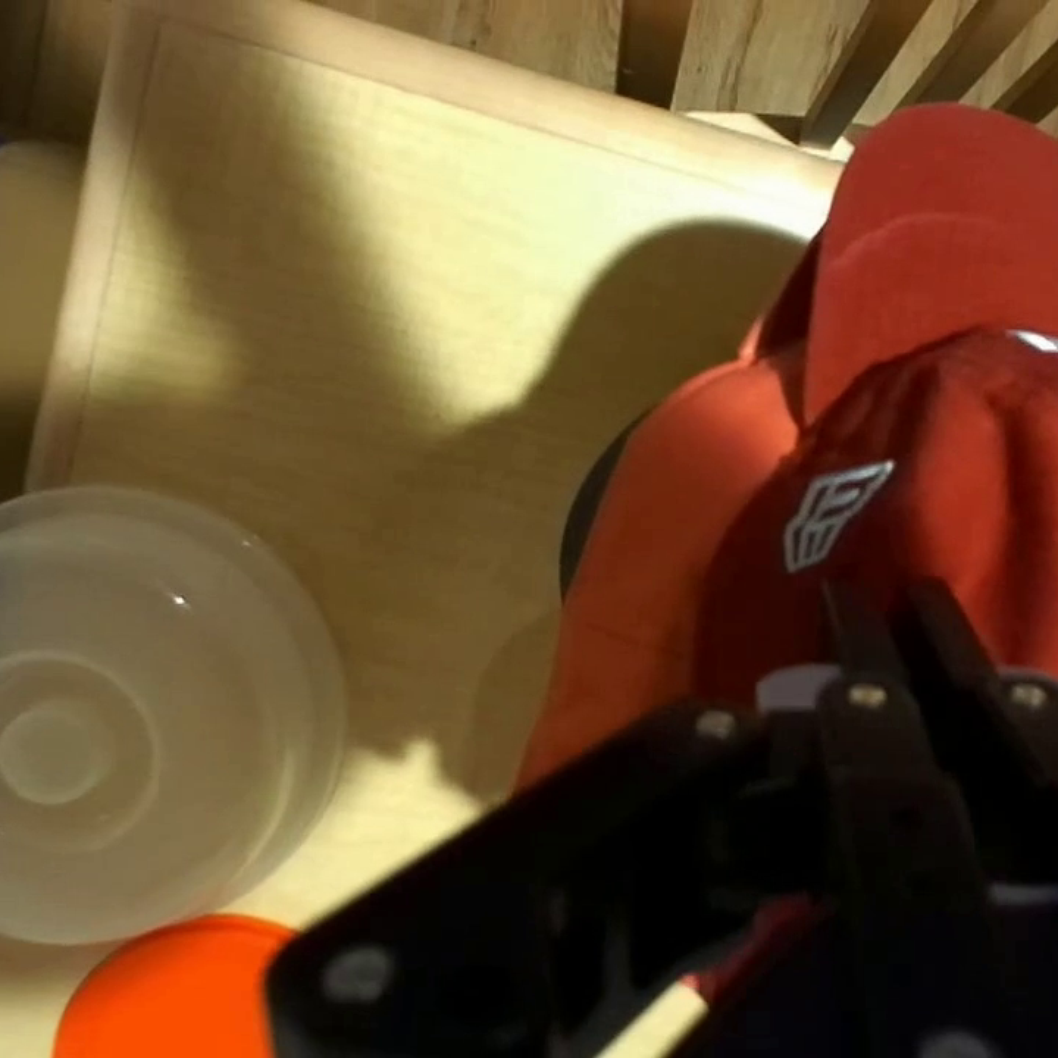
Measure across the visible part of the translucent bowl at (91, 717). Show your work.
Actual span ≈ 18.7 cm
Edge pixels: (23, 496), (157, 924)
Apparent span = √((157 − 23)² + (924 − 496)²) = 448 px
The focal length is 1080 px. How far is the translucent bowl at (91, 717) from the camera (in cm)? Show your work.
Distance from the camera = focal length × actual span ÷ apparent span = 1080 × 18.7 ÷ 448 = 45.1 cm
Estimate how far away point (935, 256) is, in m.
0.242
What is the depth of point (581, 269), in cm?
46.8
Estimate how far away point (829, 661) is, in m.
0.147
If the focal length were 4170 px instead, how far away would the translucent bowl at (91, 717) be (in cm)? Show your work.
Distance from the camera = focal length × actual span ÷ apparent span = 4170 × 18.7 ÷ 448 = 174.1 cm
